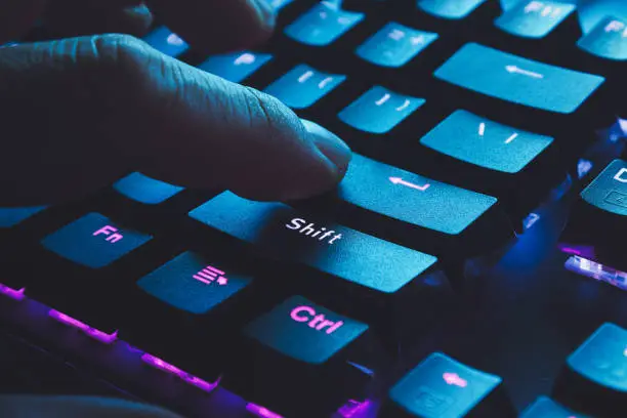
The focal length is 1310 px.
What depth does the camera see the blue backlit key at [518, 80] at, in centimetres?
Close to 27.5 centimeters.

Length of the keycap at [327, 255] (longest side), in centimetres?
I'd say 4.9 centimeters.

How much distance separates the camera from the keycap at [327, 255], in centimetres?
Roughly 24.7 centimeters.

